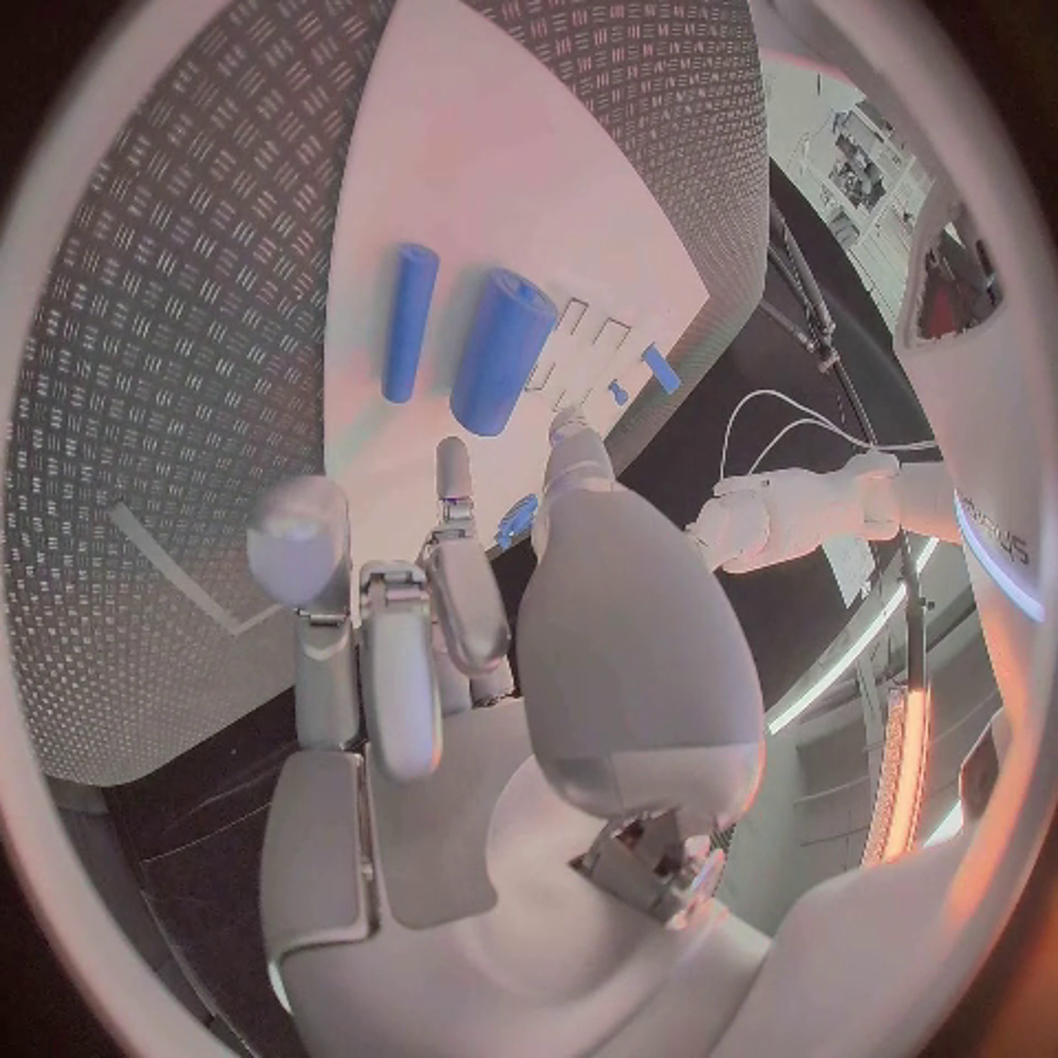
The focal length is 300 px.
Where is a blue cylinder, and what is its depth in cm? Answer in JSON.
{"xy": [516, 318], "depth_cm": 10.4}
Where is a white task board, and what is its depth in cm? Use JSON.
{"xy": [571, 199], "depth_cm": 10.3}
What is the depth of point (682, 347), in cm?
35.4
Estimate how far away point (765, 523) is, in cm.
31.3
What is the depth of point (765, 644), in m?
0.854
